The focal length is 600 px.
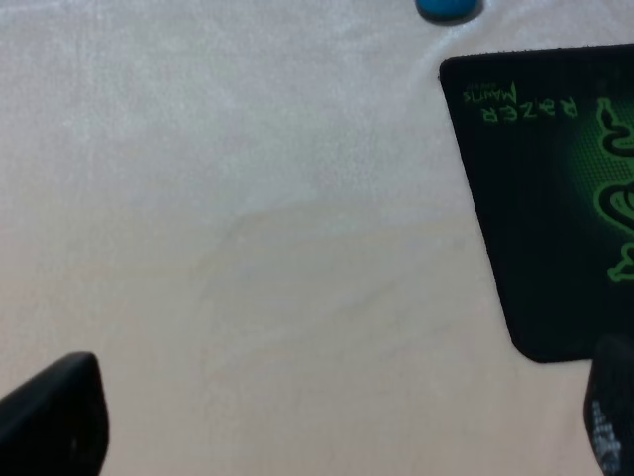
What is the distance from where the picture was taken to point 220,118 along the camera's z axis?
45.1 centimetres

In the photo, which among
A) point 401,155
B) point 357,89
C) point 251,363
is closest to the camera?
point 251,363

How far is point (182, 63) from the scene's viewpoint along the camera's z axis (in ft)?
1.570

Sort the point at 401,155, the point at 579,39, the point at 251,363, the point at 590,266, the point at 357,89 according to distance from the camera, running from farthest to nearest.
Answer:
the point at 579,39 → the point at 357,89 → the point at 401,155 → the point at 590,266 → the point at 251,363

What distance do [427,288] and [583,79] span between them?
22.5cm

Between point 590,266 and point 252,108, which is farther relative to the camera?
point 252,108

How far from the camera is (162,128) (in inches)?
17.54

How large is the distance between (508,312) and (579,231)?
0.080m

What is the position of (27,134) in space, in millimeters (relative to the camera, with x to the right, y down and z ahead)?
(-210, -73, 440)

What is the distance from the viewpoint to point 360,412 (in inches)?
13.59

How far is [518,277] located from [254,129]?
213 millimetres

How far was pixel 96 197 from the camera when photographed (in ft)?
1.358

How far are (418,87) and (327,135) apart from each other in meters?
0.085

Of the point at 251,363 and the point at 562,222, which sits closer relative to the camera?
the point at 251,363

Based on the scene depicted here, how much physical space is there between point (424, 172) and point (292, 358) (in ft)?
0.539

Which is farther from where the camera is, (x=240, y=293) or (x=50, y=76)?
(x=50, y=76)

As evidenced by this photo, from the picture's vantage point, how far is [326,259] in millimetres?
394

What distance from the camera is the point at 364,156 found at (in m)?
0.436

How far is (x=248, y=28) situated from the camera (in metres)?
0.499

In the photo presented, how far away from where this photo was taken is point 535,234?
404mm

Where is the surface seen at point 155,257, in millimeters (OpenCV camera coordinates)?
(-105, 15, 392)

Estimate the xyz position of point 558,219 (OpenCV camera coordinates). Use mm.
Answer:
(163, -10, 410)

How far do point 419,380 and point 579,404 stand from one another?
0.298 feet
